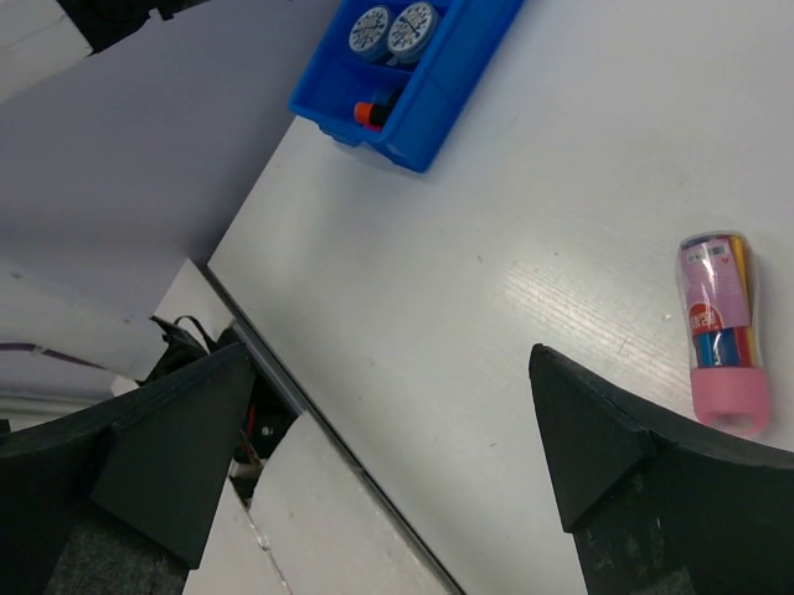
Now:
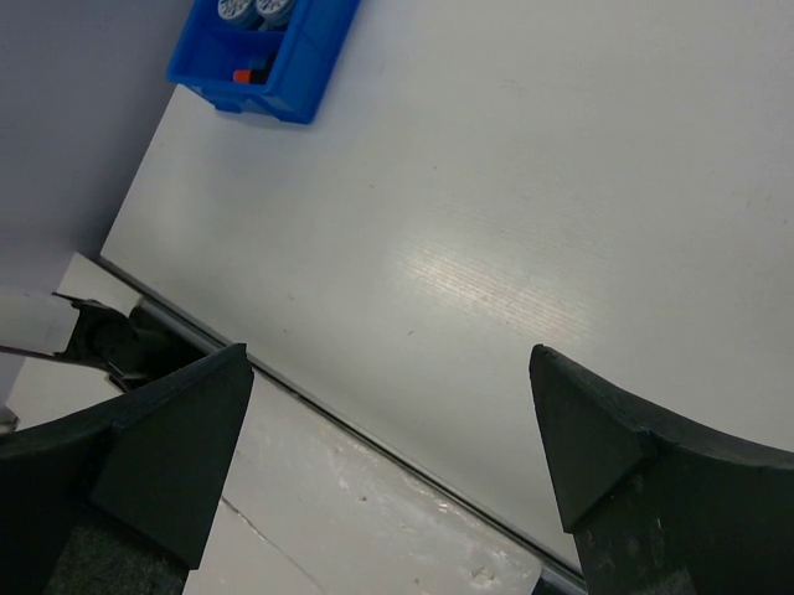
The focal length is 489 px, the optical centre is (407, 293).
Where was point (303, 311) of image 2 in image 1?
[382, 382]
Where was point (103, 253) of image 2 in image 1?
[210, 265]
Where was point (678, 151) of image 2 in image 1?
out of view
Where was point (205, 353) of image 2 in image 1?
[279, 398]
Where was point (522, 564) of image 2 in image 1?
out of view
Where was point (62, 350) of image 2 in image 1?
[143, 379]
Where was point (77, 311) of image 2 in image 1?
[166, 345]
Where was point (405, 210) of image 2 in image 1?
[512, 296]
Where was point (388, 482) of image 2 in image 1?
out of view
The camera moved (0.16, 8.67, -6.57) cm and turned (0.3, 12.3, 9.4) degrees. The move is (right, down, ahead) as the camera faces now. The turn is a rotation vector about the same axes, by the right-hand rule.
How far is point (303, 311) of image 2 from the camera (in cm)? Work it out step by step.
Same point in image 1: (382, 382)
Lens distortion: small
Without the rotation = (382, 382) rotated by (-0.3, -12.3, -9.4) degrees = (290, 399)
Disparity in y = 399 - 311 = 88 px
Pixels from centre = 399 - 293 = 106 px
Depth = (focal length · move down - pixels from centre · move ahead) / disparity = (489 · 8.67 - 106 · (-6.57)) / 88 = (4239.63 - (-696.42)) / 88 = 4936.05 / 88 = 56.1 cm
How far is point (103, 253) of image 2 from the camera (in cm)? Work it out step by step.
Same point in image 1: (210, 265)
Lens distortion: small
Without the rotation = (210, 265) rotated by (-0.3, -12.3, -9.4) degrees = (73, 310)
Disparity in y = 310 - 253 = 57 px
Pixels from centre = 310 - 293 = 17 px
Depth = (focal length · move down - pixels from centre · move ahead) / disparity = (489 · 8.67 - 17 · (-6.57)) / 57 = (4239.63 - (-111.69)) / 57 = 4351.32 / 57 = 76.3 cm
